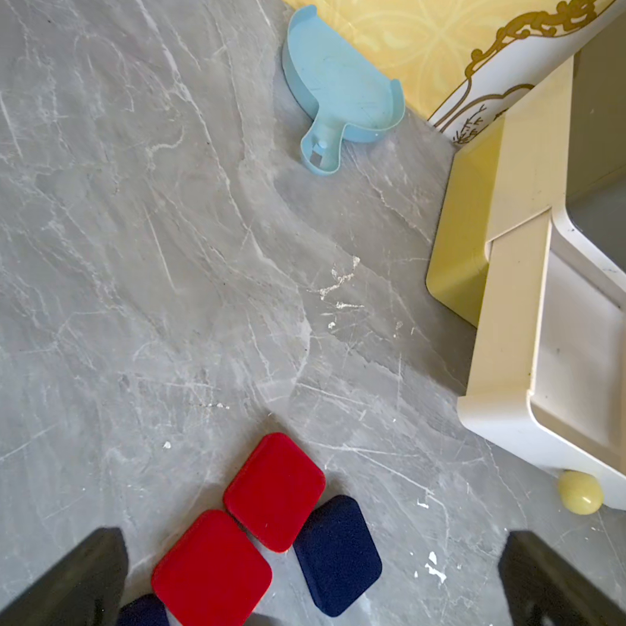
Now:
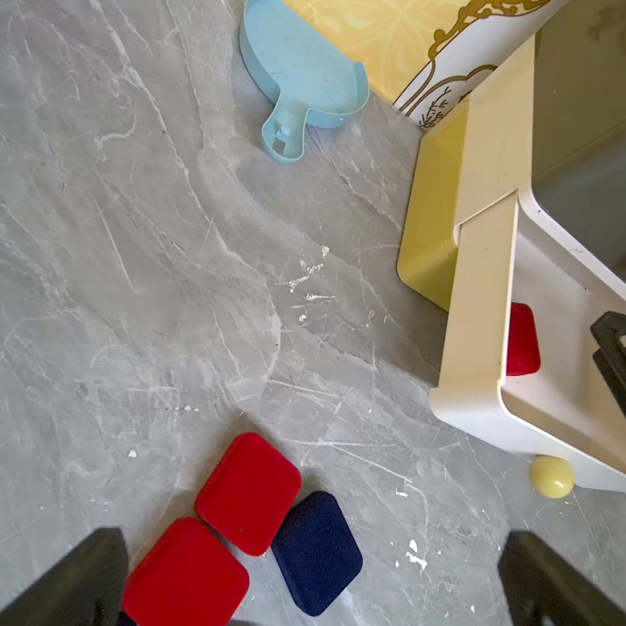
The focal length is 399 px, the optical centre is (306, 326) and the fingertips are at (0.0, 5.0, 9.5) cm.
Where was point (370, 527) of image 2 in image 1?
[390, 535]
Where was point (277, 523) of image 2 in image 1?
[300, 522]
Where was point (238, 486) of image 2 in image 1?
[264, 483]
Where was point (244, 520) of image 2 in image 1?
[268, 516]
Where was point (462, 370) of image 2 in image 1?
[491, 379]
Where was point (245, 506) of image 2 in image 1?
[270, 503]
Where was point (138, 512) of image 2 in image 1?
[170, 501]
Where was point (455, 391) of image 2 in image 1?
[483, 399]
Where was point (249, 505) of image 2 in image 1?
[274, 503]
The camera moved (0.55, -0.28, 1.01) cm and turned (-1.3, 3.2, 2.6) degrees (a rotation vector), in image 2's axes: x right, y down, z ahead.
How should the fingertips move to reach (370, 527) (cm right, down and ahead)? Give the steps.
In image 1: (390, 535)
Lens distortion: small
Without the rotation = (390, 535) rotated by (1.3, -3.2, -2.6) degrees = (375, 518)
Shift in y = 518 - 527 = -9 px, too small to triangulate
Depth by eye ≈ 32.0 cm
Right of the camera ≈ 5.1 cm
Down from the camera ≈ 15.1 cm
Offset = (right, down, depth) - fingertips = (5.1, 15.1, 32.0) - (0.0, 5.0, 9.5) = (5.1, 10.1, 22.5) cm
Between the fingers? no
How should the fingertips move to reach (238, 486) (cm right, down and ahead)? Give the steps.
In image 1: (264, 483)
Lens distortion: small, but non-square pixels can throw off triangulation
Depth by eye ≈ 25.5 cm
Right of the camera ≈ -4.4 cm
Down from the camera ≈ 9.5 cm
Offset = (right, down, depth) - fingertips = (-4.4, 9.5, 25.5) - (0.0, 5.0, 9.5) = (-4.4, 4.5, 16.0) cm
Between the fingers? no
